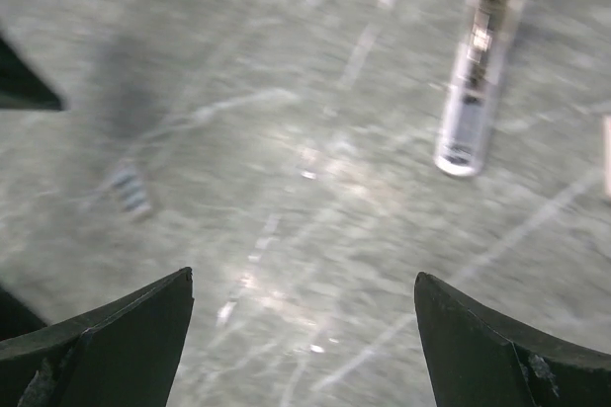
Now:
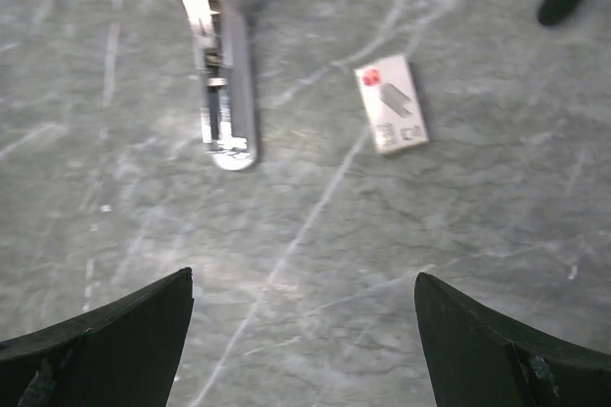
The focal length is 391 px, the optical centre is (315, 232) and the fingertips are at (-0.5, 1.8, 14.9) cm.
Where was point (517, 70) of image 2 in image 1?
out of view
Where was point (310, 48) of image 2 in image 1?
[557, 90]
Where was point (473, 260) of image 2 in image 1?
out of view
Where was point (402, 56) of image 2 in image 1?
out of view
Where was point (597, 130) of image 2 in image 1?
out of view
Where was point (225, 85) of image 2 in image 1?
[482, 99]
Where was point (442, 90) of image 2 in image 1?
out of view
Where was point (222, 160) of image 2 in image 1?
[443, 163]
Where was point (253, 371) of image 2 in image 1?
[402, 366]
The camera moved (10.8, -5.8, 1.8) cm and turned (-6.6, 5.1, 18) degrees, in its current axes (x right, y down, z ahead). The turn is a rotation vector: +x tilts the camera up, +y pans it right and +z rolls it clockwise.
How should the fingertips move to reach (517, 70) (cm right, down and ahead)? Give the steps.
Same point in image 1: out of view, so can't triangulate
Estimated depth ≈ 23.1 cm
Right of the camera ≈ 12.1 cm
Down from the camera ≈ -9.7 cm
Offset = (right, down, depth) - fingertips = (12.1, -9.7, 23.1) - (-0.5, 1.8, 14.9) = (12.6, -11.5, 8.2) cm
Between the fingers? no
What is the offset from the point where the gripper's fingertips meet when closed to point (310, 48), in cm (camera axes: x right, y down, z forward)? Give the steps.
Same point in image 1: (557, 90)
Lens distortion: small
Corrected for the turn = (557, 90) rotated by (6.6, -5.1, -18) degrees = (462, -20)
Shift in x = 462 - 310 = 152 px
Pixels from centre = 462 - 315 = 147 px
Depth = (focal length · move right - pixels from centre · move ahead) / shift = (391 · 10.8 - 147 · 1.8) / 152 = (4222.8 - 264.6) / 152 = 3958.2 / 152 = 26.0 cm
Right of the camera = (x - centre x) · depth / focal length = (310 - 315) · 26.0 / 391 = -0.3 cm
Down from the camera = (y - centre y) · depth / focal length = (48 - 232) · 26.0 / 391 = -12.2 cm
Offset = (right, down, depth) - fingertips = (-0.3, -12.2, 26.0) - (-0.5, 1.8, 14.9) = (0.2, -14.0, 11.1) cm
Between the fingers? no
